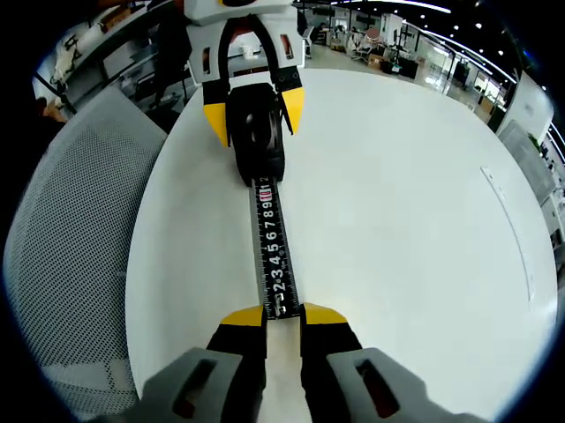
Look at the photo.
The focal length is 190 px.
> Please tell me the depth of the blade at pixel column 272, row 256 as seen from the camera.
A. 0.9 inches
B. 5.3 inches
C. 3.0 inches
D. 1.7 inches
B.
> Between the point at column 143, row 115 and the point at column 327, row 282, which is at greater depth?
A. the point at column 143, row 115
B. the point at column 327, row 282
A.
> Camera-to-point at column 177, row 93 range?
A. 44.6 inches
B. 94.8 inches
A.
